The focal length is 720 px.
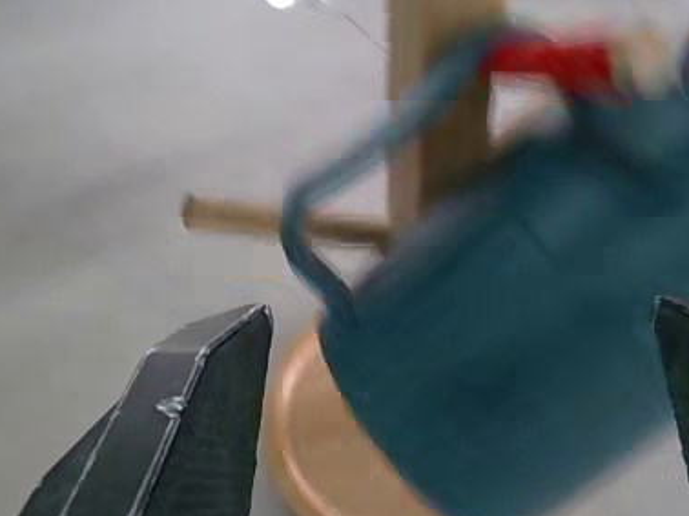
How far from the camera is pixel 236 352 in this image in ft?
0.290

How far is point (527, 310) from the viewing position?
0.473 ft

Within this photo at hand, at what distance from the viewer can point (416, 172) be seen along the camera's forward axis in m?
0.184

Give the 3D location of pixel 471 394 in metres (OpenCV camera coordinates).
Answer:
(0.027, 0.029, 0.151)

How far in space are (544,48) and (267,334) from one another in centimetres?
8.4

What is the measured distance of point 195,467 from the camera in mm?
73

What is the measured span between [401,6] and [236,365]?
0.112m

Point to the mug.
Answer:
(564, 299)

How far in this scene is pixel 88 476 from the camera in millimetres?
66

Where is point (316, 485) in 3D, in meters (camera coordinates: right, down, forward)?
(-0.009, 0.077, 0.245)

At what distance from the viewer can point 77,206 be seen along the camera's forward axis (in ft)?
1.209

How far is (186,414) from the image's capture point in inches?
2.82

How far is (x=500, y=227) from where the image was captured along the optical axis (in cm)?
14.7
